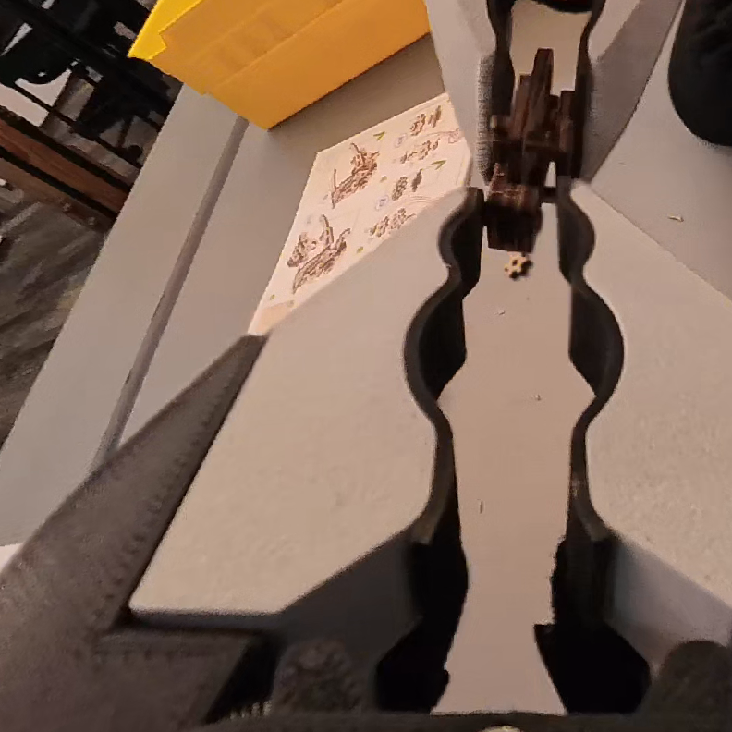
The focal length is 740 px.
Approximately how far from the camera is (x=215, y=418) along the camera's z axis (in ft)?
0.297

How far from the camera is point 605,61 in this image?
0.133 metres

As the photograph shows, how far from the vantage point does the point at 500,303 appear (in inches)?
11.79

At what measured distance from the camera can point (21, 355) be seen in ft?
10.742

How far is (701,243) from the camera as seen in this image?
23.5cm

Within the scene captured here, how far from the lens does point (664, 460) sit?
0.245ft
